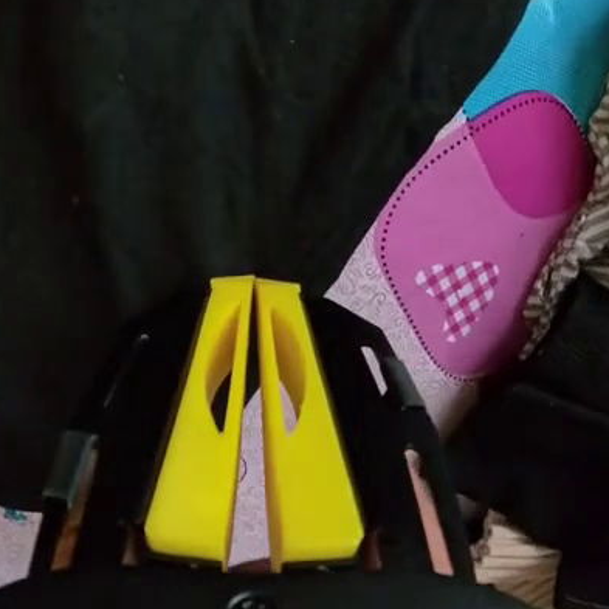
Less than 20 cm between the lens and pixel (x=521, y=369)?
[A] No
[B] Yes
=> A
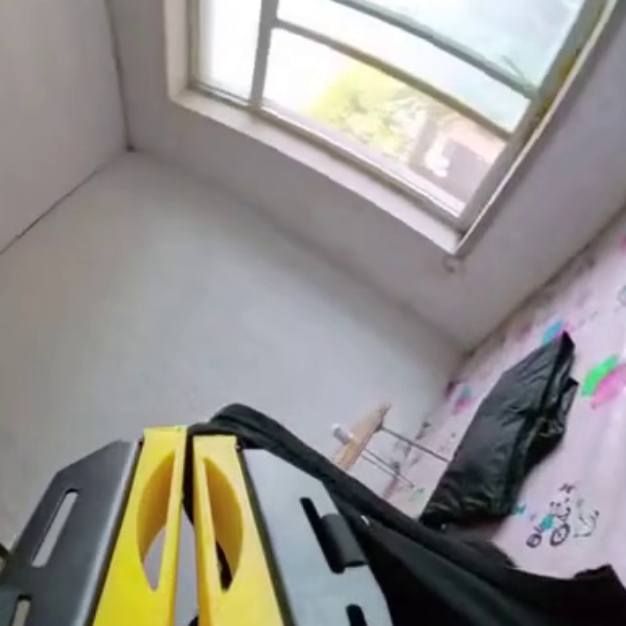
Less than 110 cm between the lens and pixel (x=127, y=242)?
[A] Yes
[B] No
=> B
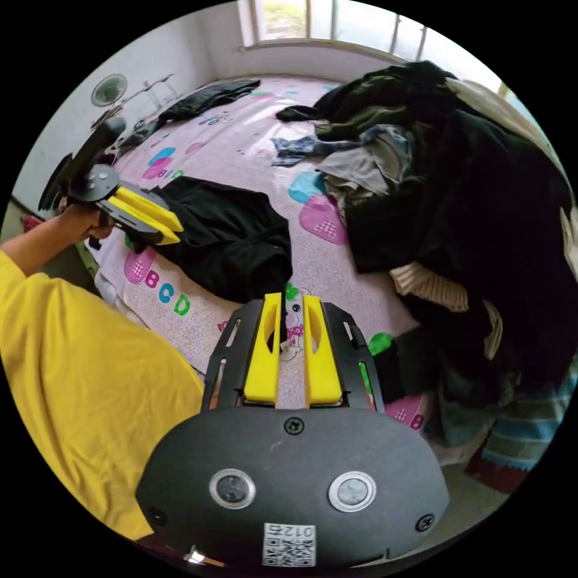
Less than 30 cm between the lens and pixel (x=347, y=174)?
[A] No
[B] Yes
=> A
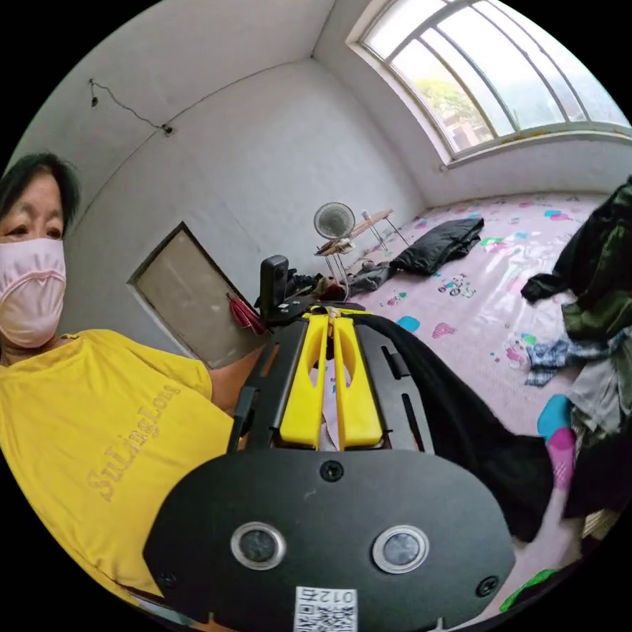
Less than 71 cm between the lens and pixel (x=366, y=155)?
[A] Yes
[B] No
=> B
